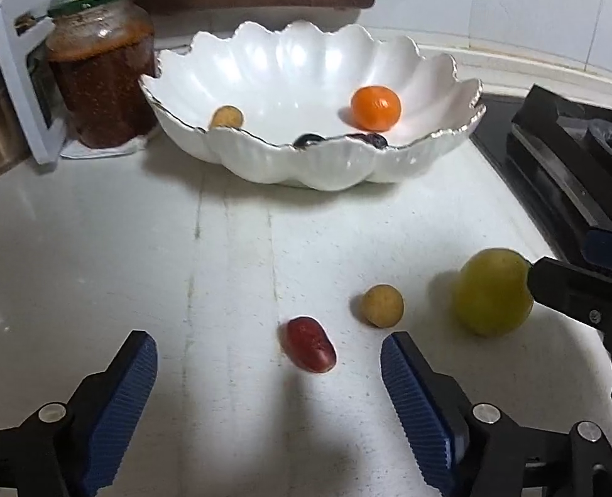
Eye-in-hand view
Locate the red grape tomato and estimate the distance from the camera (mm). (309, 345), 181 mm
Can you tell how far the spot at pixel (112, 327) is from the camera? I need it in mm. It's 196 mm away.
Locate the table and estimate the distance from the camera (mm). (21, 286), 209 mm
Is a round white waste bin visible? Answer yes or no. No.
